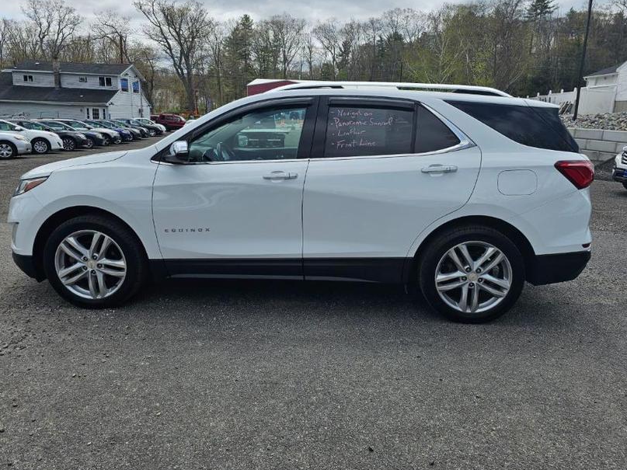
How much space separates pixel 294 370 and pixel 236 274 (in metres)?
1.02

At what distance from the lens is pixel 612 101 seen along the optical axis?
132 feet

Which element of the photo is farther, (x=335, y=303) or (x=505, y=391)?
(x=335, y=303)

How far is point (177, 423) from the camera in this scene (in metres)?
2.48

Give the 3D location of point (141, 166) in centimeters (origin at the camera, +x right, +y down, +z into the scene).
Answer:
(-136, -54, 369)

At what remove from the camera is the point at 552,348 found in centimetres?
339

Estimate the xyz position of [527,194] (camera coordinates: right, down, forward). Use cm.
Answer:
(158, -30, 350)

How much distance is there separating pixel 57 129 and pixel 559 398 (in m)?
27.7

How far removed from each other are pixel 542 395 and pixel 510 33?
4874cm

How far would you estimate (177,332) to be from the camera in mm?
3507

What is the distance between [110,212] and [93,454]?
1.96 metres

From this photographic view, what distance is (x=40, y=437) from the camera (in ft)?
7.67

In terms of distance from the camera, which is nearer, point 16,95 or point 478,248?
point 478,248

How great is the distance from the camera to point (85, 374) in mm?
2923

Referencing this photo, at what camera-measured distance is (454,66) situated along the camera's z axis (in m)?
48.9

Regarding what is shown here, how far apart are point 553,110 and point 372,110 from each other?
1451 mm

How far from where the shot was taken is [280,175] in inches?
139

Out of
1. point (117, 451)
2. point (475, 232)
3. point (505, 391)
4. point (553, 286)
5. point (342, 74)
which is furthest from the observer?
point (342, 74)

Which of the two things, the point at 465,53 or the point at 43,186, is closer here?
the point at 43,186

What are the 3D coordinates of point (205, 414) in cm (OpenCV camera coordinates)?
(-58, 97, 255)

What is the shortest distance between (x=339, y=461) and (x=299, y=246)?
1720mm

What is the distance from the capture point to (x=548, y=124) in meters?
3.65

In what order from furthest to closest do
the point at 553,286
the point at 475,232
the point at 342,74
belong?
the point at 342,74, the point at 553,286, the point at 475,232
